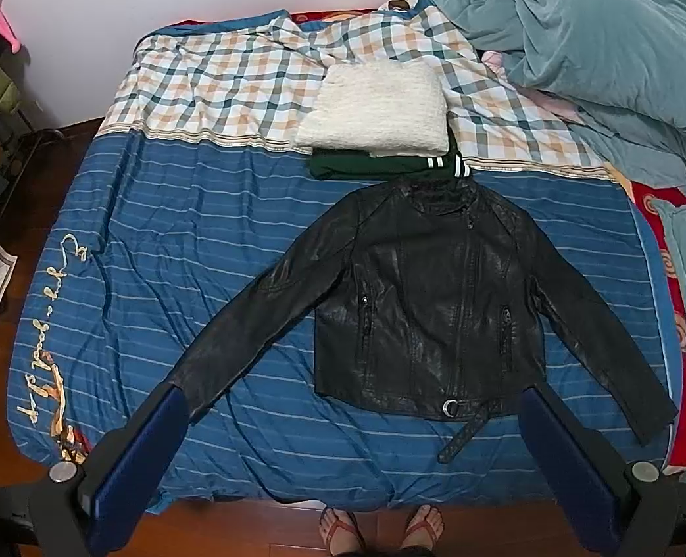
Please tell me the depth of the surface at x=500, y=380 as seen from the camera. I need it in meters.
0.701

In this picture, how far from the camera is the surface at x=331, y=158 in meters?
0.911

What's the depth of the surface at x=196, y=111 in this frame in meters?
1.098

